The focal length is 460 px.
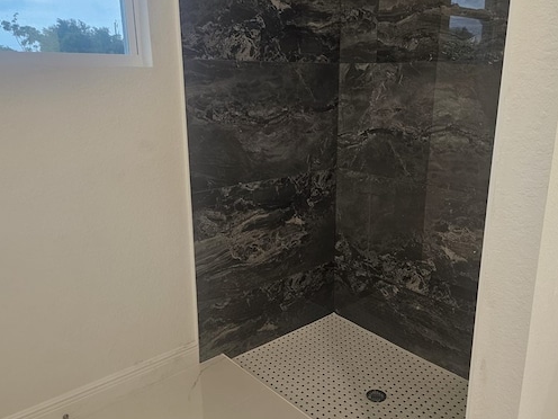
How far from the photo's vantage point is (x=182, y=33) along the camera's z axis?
1.95 meters

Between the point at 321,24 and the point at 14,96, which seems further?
the point at 321,24

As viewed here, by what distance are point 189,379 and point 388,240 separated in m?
1.22

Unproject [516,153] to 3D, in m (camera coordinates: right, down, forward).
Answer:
(0.47, -0.11, 0.89)

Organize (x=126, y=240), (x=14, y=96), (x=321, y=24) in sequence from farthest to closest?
(x=321, y=24) > (x=126, y=240) > (x=14, y=96)

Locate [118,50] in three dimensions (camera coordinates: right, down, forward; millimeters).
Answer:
(-636, -634, 1881)

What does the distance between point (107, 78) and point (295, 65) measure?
0.92m

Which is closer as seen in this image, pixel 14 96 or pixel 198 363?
pixel 14 96

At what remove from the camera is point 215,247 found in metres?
2.25

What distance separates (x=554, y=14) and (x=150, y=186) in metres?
1.62

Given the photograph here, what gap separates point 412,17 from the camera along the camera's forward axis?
211 cm

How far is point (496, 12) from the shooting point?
1.80 m

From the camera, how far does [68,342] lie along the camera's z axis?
6.27ft

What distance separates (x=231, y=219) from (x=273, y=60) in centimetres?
80

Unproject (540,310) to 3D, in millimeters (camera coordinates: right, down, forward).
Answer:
(567, 218, 966)

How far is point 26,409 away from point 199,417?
0.67m

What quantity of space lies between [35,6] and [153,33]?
1.35 ft

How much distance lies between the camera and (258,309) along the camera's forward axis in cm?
250

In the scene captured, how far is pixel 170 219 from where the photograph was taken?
6.89 feet

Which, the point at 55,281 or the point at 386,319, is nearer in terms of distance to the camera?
the point at 55,281

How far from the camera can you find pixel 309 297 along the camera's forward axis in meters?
2.73

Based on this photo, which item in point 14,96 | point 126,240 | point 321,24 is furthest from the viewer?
point 321,24

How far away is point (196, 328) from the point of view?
230cm
